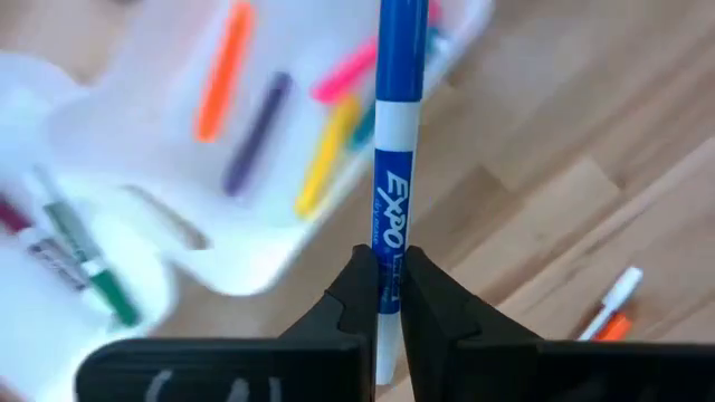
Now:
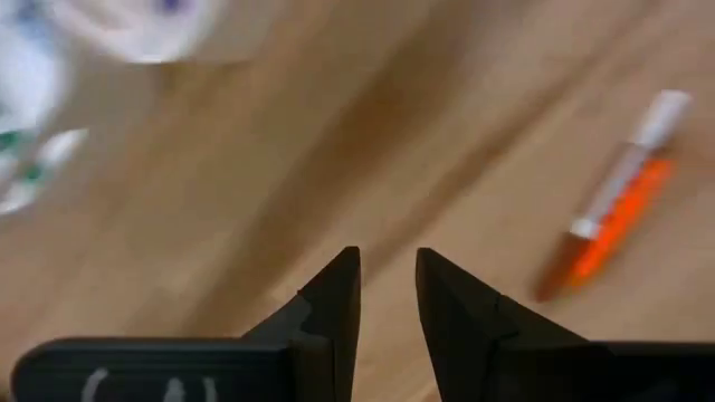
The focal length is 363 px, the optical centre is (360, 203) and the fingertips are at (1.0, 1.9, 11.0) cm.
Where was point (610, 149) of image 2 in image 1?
[589, 305]
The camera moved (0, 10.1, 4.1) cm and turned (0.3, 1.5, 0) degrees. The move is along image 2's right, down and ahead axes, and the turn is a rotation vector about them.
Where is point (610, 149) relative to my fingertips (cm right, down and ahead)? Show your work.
In image 1: (589, 305)
Lens distortion: small
Corrected for the turn = (589, 305) rotated by (-0.3, -1.5, 0) degrees = (576, 305)
Shift in y = 305 − 149 = 156 px
Pixels from centre = 305 − 203 = 102 px
Depth = (focal length × move down − pixels from centre × move ahead) / shift = (363 × 10.1 − 102 × 4.1) / 156 = (3666.3 − 418.2) / 156 = 3248.1 / 156 = 20.8 cm
Right of the camera ≈ 14.5 cm
Down from the camera ≈ -3.2 cm
From the fingertips = (right, down, depth) − fingertips = (14.5, -3.2, 20.8) − (1.0, 1.9, 11.0) = (13.5, -5.1, 9.8) cm
Between the fingers? no
